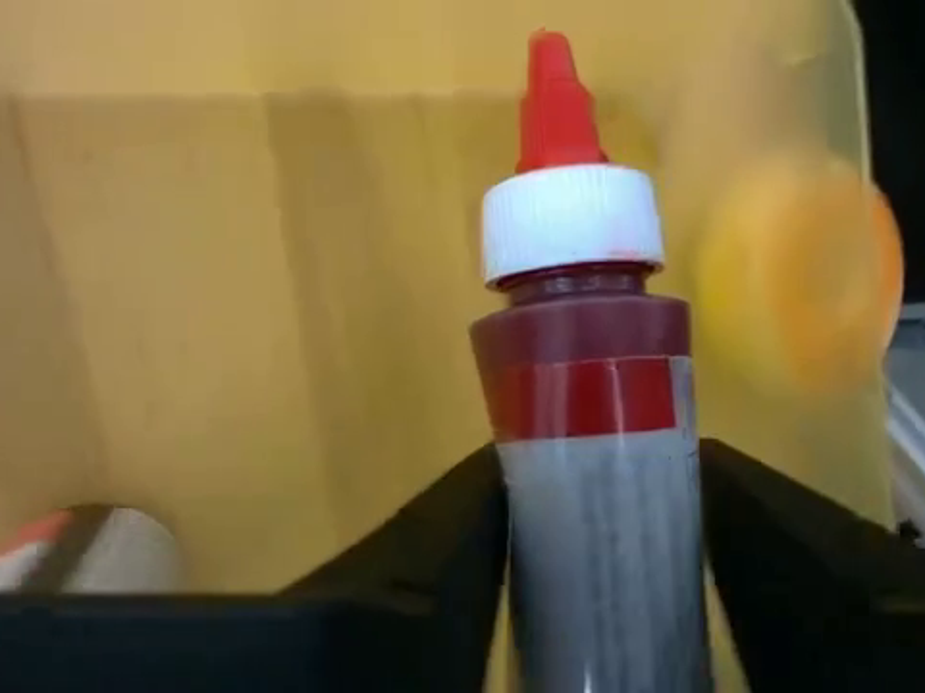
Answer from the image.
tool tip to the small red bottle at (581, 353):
35 millimeters
